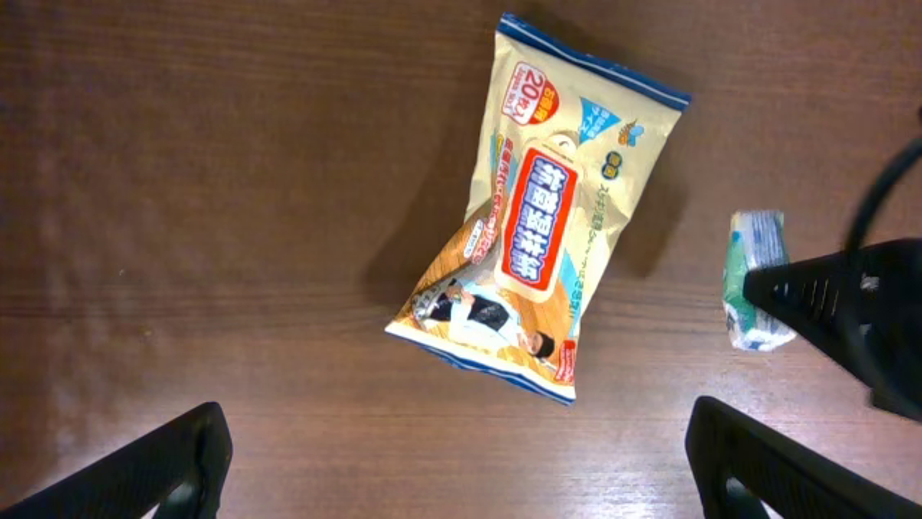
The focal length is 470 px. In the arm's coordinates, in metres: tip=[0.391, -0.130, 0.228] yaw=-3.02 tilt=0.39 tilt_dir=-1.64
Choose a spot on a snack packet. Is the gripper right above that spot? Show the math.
Snack packet: at (581, 117)
Spot straight below the gripper: (436, 292)
Error right in the image: about 0.093 m
Error up in the image: about 0.113 m
Image right, in the arm's axes = (cos(yaw), sin(yaw)) = (cos(-3.02), sin(-3.02)) = (-0.993, -0.121)
Image up, in the arm's axes = (-sin(yaw), cos(yaw)) = (0.121, -0.993)
Move = error right * image right + error up * image up = 0.093 * (-0.993, -0.121) + 0.113 * (0.121, -0.993) = (-0.079, -0.123) m
Goal = tip + move = (0.391, -0.130) + (-0.079, -0.123) = (0.312, -0.253) m
Distance to move = sqrt((-0.079)^2 + (-0.123)^2) = 0.146 m
Lined up (within 0.02 m)? 0.146 >= 0.02, so no
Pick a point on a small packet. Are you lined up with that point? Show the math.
Small packet: at (757, 250)
Spot straight below the gripper: (436, 292)
Error right in the image: about 0.180 m
Error up in the image: about 0.029 m
Image right, in the arm's axes = (cos(yaw), sin(yaw)) = (cos(-3.02), sin(-3.02)) = (-0.993, -0.121)
Image up, in the arm's axes = (-sin(yaw), cos(yaw)) = (0.121, -0.993)
Move = error right * image right + error up * image up = 0.180 * (-0.993, -0.121) + 0.029 * (0.121, -0.993) = (-0.175, -0.051) m
Goal = tip + move = (0.391, -0.130) + (-0.175, -0.051) = (0.216, -0.181) m
Distance to move = sqrt((-0.175)^2 + (-0.051)^2) = 0.182 m
Lined up (within 0.02 m)? 0.182 >= 0.02, so no
